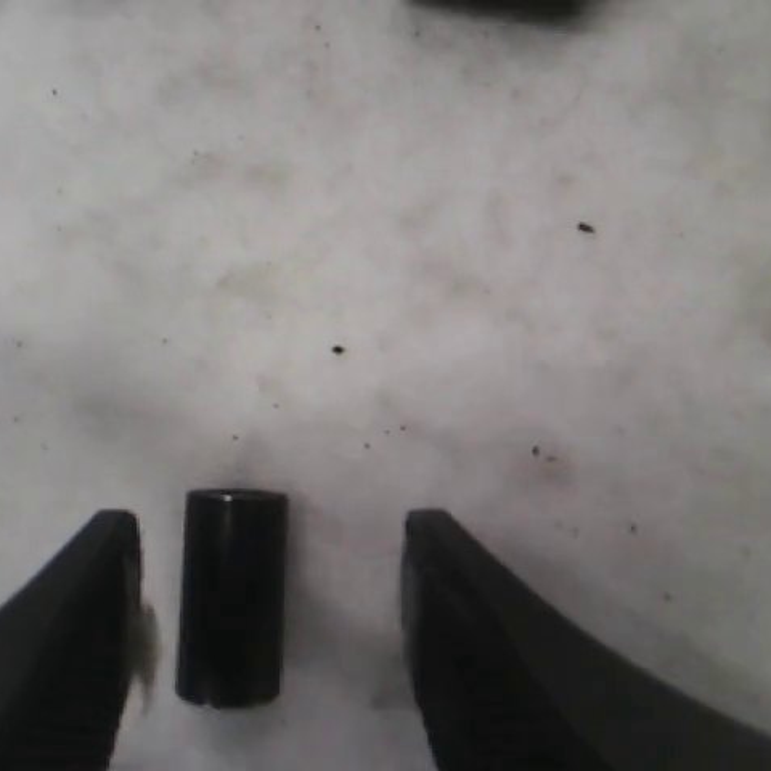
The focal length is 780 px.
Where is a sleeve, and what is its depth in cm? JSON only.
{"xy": [235, 599], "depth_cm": 12.8}
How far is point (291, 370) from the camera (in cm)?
14.7
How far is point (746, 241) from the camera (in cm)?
13.6
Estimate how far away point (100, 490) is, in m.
0.151
